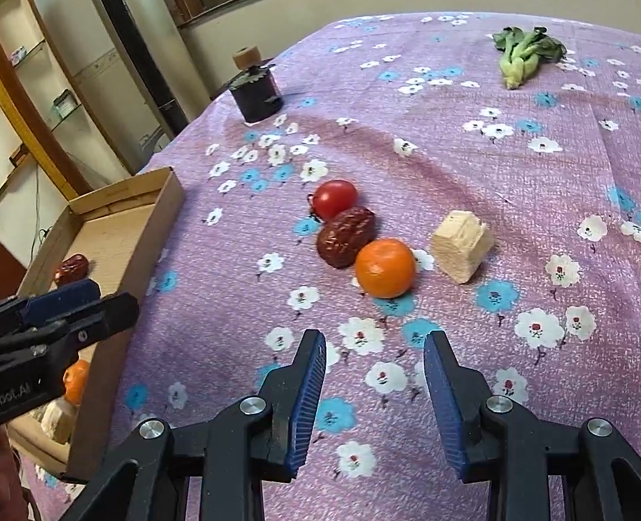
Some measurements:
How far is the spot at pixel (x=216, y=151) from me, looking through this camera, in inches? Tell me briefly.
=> From the lens, the spot at pixel (x=216, y=151) is about 15.3 in away.
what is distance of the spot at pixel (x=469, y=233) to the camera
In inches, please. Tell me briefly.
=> The estimated depth of the spot at pixel (x=469, y=233) from the camera is 6.6 in.
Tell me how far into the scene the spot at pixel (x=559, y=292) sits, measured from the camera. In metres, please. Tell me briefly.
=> The camera is separated from the spot at pixel (x=559, y=292) by 0.151 m.
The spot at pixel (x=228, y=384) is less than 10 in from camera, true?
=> Yes.
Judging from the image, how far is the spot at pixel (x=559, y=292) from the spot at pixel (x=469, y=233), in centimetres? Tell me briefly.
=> Straight-line distance, the spot at pixel (x=559, y=292) to the spot at pixel (x=469, y=233): 6.0 cm.
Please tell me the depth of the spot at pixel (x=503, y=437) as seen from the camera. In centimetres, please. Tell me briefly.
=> In camera coordinates, the spot at pixel (x=503, y=437) has a depth of 6.3 cm.
